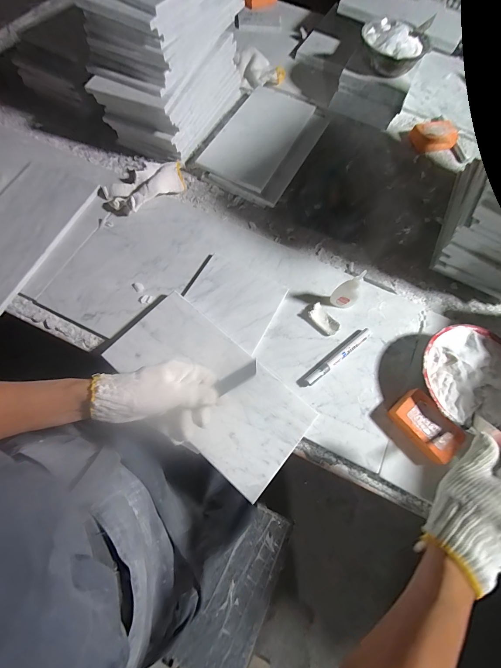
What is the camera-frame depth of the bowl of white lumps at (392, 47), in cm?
62.3
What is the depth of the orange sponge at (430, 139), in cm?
67.8
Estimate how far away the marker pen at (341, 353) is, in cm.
46.0
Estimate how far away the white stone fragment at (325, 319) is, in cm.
48.3
